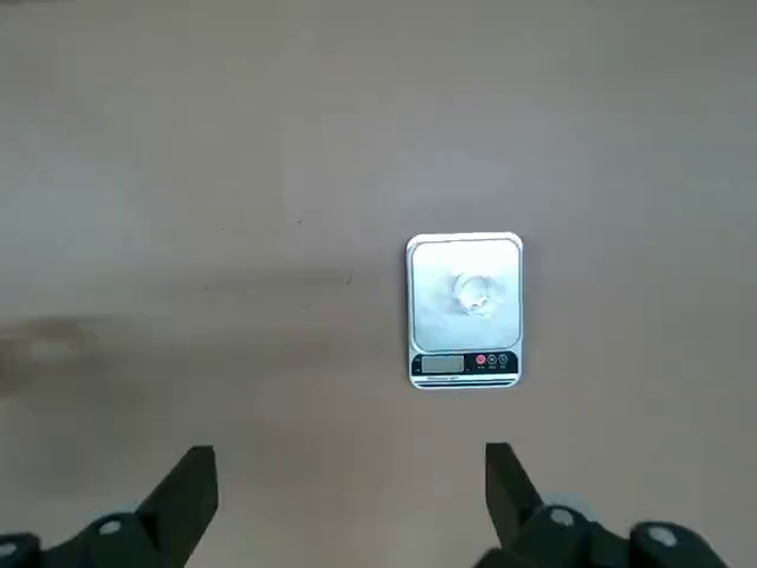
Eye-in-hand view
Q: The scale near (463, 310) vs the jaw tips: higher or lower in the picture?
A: The scale near (463, 310) is higher in the picture.
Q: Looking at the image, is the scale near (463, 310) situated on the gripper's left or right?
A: Right!
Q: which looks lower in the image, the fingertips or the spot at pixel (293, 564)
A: The spot at pixel (293, 564) is lower in the image.
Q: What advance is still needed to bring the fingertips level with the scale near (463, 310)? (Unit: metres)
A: Still 0.422m.
